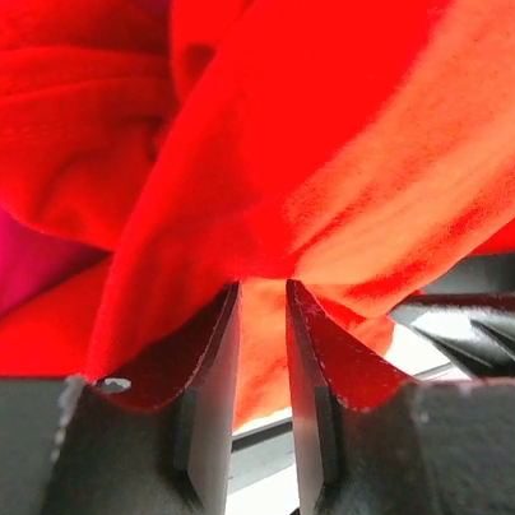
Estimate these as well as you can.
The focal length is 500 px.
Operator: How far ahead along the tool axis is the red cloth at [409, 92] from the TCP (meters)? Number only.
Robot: 0.017
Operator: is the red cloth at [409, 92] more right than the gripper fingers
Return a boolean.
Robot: true
